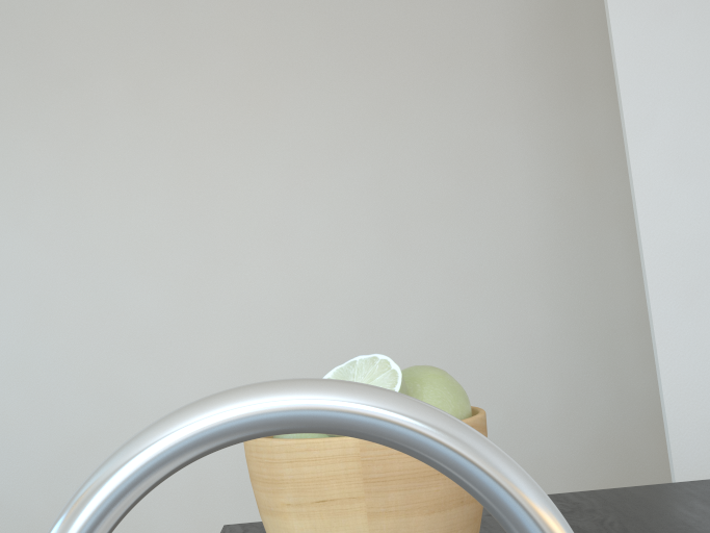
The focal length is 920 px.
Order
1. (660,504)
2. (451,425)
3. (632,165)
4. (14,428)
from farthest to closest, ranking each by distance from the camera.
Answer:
(14,428) → (632,165) → (660,504) → (451,425)

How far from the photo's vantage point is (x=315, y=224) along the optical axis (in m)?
3.37

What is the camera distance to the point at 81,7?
3.38 m

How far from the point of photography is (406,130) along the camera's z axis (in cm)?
340

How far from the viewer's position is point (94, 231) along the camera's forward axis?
3337mm

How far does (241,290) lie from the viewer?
11.0 feet

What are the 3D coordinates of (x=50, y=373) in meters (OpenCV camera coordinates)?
(-1.11, 0.39, 3.30)

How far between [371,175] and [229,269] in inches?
24.6

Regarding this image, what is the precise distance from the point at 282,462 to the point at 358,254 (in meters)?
2.66

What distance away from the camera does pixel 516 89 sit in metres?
3.42

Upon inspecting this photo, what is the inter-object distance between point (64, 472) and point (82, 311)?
1.88ft

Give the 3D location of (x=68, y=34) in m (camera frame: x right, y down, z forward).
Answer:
(-1.08, -0.87, 3.37)

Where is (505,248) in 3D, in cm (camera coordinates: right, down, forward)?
(54, -7, 338)

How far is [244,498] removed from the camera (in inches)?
130

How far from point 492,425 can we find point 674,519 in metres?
2.43

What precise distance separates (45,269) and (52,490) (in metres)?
0.79

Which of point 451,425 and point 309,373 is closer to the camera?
point 451,425

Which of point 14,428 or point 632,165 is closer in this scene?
point 632,165

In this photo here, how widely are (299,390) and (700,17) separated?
2.07 m

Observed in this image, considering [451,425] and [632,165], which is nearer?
[451,425]

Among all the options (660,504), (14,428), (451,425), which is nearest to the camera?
(451,425)

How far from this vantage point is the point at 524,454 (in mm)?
3343

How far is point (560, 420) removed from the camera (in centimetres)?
335
